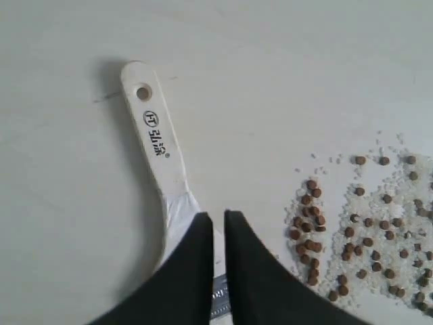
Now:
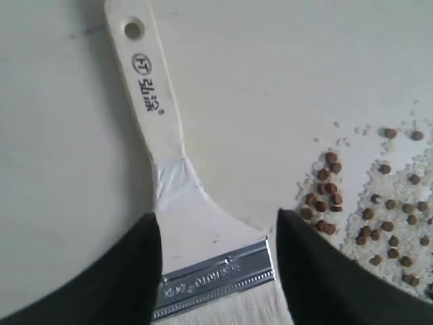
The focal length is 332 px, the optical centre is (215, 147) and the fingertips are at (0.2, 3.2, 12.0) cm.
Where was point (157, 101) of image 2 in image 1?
[164, 147]
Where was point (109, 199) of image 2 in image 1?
[128, 231]
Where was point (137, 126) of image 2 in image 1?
[148, 168]
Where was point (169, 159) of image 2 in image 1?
[176, 194]
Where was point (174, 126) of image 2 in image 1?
[178, 166]
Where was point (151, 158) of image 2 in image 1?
[161, 194]
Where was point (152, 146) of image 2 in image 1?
[161, 183]
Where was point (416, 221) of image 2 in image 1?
[393, 236]
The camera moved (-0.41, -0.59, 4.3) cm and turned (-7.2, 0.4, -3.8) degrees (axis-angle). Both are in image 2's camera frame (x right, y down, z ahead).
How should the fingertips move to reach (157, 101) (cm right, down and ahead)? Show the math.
Same point in image 1: (164, 147)
Lens distortion: small
With the camera's turn undone = (164, 147) rotated by (7.2, -0.4, 3.8) degrees = (163, 102)
Parallax in x = 163 - 157 = 6 px, too small to triangulate
Estimated depth ≈ 18.5 cm
Right of the camera = (x - centre x) * depth / focal length = (157 - 215) * 18.5 / 332 = -3.2 cm
Down from the camera = (y - centre y) * depth / focal length = (101 - 147) * 18.5 / 332 = -2.6 cm
Offset = (right, down, depth) - fingertips = (-3.2, -2.6, 18.5) - (0.2, 3.2, 12.0) = (-3.4, -5.8, 6.5) cm
Would the fingertips close on that exact spot? no
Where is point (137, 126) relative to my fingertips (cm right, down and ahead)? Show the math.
Same point in image 1: (148, 168)
Lens distortion: small, but the parallax is too slight for a reliable depth
Estimated depth ≈ 18.5 cm
Right of the camera = (x - centre x) * depth / focal length = (137 - 215) * 18.5 / 332 = -4.3 cm
Down from the camera = (y - centre y) * depth / focal length = (126 - 147) * 18.5 / 332 = -1.2 cm
Offset = (right, down, depth) - fingertips = (-4.3, -1.2, 18.5) - (0.2, 3.2, 12.0) = (-4.5, -4.4, 6.5) cm
Would the fingertips close on that exact spot? no
